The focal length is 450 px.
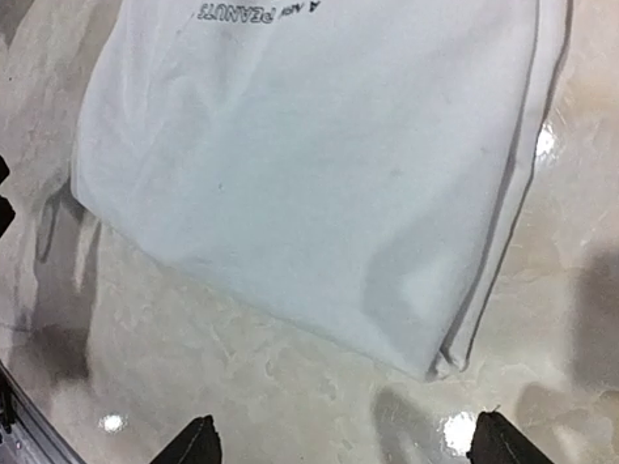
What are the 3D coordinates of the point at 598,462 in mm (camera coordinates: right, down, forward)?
(96, 80, 115)

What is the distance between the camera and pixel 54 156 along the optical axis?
0.314m

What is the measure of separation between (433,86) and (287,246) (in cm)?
7.2

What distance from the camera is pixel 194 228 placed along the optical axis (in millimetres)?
179

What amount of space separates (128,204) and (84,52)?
168 mm

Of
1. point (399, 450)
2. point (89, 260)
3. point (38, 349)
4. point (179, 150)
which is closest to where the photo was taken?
point (399, 450)

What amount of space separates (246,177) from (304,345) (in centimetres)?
7.2

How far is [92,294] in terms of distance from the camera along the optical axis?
0.278 m

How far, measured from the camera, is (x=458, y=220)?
129mm

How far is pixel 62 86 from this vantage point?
0.311 meters

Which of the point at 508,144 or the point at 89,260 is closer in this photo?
the point at 508,144

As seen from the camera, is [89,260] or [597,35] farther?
[89,260]

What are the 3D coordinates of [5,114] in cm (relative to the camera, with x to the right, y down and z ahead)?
(-33.4, -12.3, 39.9)

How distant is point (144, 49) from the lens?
22.5cm

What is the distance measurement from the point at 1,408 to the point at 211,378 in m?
0.386

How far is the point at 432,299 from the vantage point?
132 millimetres

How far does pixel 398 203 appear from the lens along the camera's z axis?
0.449 feet

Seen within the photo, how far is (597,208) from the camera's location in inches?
4.67

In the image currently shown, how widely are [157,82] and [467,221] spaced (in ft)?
0.534

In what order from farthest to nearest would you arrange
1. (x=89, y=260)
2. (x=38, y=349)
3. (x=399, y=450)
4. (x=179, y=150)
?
(x=38, y=349) → (x=89, y=260) → (x=179, y=150) → (x=399, y=450)

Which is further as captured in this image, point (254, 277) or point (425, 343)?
point (254, 277)

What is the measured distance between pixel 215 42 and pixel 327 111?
0.234ft

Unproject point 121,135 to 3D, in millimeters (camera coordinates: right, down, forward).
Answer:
(-104, -52, 227)
